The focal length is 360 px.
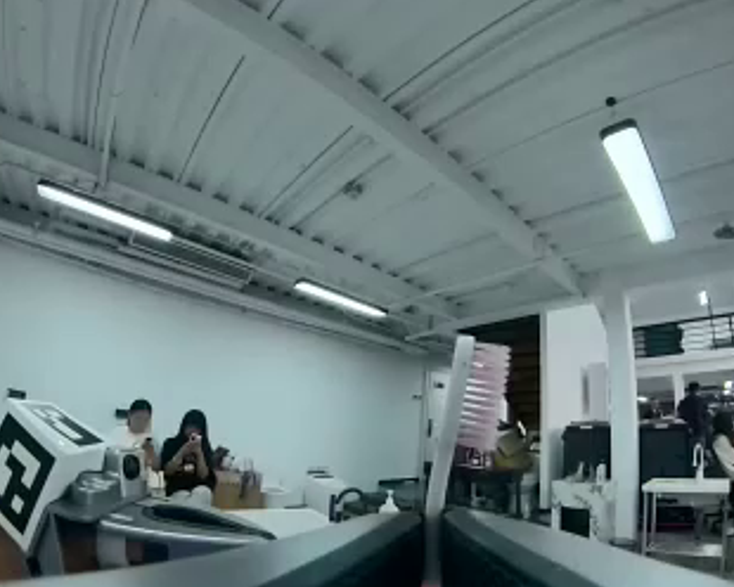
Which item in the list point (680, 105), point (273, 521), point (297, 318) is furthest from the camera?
point (297, 318)

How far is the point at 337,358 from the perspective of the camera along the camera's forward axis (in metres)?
5.30

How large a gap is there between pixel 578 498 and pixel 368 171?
121.44 inches

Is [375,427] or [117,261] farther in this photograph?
[375,427]

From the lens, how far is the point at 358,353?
5511 millimetres

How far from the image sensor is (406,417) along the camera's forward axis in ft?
18.62

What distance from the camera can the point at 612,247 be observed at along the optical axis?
2.81m

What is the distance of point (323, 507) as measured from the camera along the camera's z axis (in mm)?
4037

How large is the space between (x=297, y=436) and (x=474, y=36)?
4690 millimetres

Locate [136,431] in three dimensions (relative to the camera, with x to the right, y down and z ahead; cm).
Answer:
(-194.8, 107.1, 266.3)

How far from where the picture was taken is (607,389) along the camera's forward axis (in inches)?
155.31

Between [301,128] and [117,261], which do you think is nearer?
[301,128]

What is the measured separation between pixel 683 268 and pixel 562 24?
2674 millimetres

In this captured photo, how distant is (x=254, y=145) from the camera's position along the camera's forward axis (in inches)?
94.84

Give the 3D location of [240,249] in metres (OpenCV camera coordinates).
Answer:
(-1.372, -0.484, 3.911)

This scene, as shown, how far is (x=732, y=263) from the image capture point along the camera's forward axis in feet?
7.32

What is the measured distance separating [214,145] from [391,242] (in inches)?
67.61

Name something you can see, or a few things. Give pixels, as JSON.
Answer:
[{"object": "pink-and-white plastic toothbrush", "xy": [436, 552]}]
